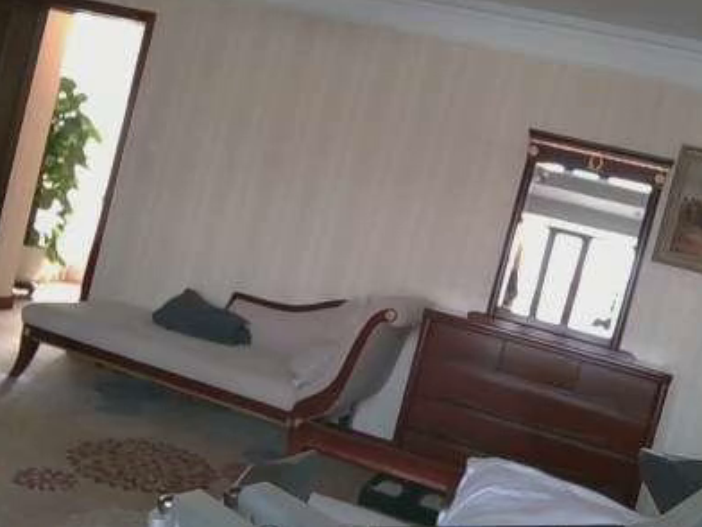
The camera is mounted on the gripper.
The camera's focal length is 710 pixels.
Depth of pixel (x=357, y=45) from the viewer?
Approx. 395 cm.
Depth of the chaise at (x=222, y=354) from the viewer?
Approx. 353 cm.
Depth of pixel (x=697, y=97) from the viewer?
Approx. 337 cm.
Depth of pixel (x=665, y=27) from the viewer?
Approx. 330 cm.
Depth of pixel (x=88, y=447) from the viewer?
Approx. 294 cm.
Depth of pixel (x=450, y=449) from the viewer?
Approx. 320 cm.
